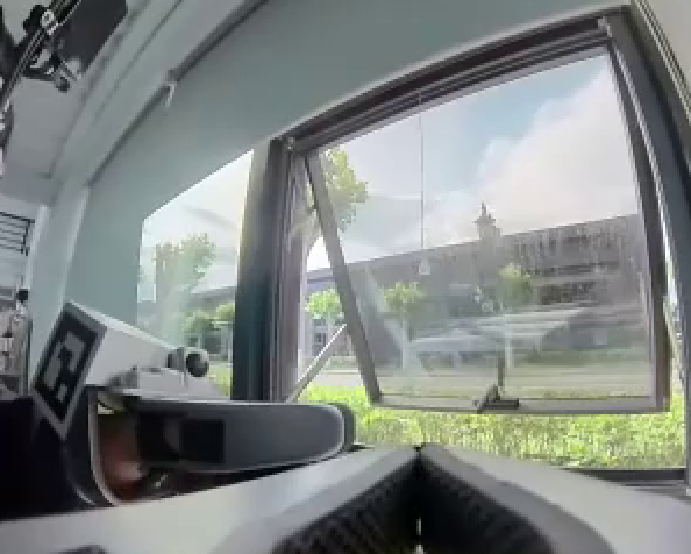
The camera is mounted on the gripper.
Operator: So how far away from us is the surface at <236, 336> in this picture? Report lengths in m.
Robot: Around 0.86 metres
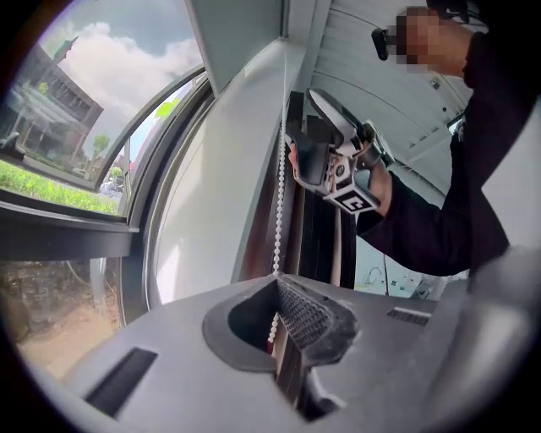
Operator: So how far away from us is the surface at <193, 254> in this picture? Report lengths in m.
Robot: Around 0.27 metres
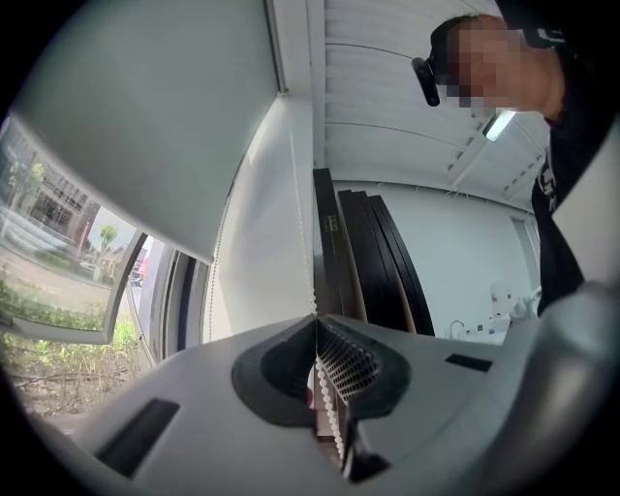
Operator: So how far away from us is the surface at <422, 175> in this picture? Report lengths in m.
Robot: Around 1.57 metres
